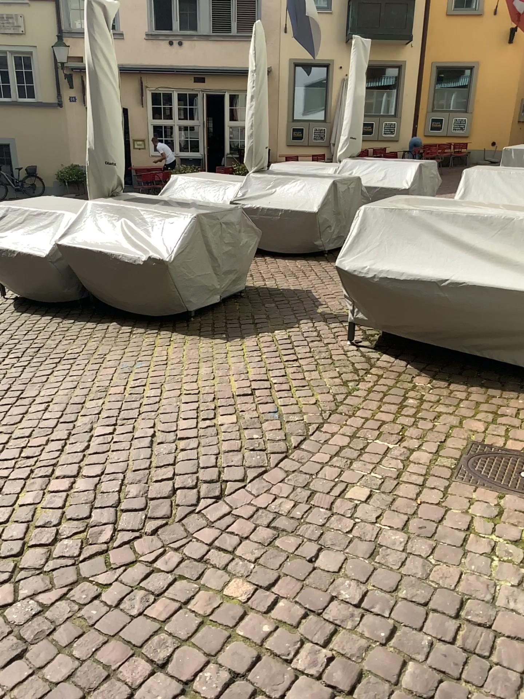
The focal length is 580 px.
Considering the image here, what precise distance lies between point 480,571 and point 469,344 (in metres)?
1.77

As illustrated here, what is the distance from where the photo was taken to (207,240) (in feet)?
15.9

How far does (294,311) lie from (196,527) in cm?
278

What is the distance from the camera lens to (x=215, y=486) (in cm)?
257

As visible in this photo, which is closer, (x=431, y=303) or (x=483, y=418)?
(x=483, y=418)

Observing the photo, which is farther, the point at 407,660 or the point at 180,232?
the point at 180,232

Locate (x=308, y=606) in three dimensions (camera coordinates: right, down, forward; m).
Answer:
(0.15, 0.86, 1.88)

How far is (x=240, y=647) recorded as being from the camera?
1.75 metres

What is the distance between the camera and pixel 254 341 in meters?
4.24

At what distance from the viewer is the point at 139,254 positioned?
4.62 metres

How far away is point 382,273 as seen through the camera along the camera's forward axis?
11.3 ft

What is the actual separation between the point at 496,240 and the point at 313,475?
1804mm

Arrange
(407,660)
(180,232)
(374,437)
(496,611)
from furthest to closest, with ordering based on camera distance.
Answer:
(180,232) → (374,437) → (496,611) → (407,660)

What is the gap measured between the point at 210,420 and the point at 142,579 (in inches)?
45.6

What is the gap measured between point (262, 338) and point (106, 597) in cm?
253

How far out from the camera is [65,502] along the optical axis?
8.20 feet

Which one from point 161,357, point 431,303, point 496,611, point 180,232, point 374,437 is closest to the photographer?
point 496,611

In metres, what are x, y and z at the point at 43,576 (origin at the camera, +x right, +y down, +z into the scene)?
(-0.78, 0.85, 2.10)

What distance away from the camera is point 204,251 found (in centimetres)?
485

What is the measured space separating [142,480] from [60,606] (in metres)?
0.73

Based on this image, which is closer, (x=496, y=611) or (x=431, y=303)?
(x=496, y=611)

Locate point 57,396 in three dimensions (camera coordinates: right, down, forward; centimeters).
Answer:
(-125, 33, 357)

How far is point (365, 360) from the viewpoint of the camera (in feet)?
12.4
